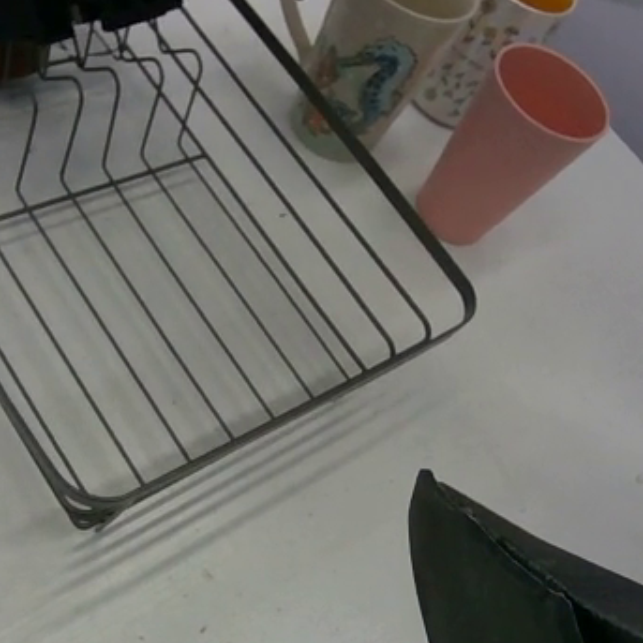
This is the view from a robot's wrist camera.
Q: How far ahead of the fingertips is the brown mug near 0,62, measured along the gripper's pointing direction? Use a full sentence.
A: The approach-axis offset between the TCP and the brown mug near 0,62 is 40.4 centimetres.
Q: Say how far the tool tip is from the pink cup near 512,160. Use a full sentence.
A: The pink cup near 512,160 lies roughly 44.1 centimetres from the fingertips.
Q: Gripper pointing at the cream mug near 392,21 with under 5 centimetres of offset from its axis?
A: no
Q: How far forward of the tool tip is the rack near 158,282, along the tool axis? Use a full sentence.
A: Along the gripper's pointing direction, the rack near 158,282 lies ahead of the fingertips by 29.9 centimetres.
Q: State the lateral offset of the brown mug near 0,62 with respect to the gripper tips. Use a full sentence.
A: Laterally, the brown mug near 0,62 lies away from the gripper tips by 13.9 centimetres to the left.
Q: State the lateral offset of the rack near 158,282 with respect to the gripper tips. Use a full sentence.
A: Compared with the fingertips, the rack near 158,282 sits off to the side by 3.7 centimetres to the left.
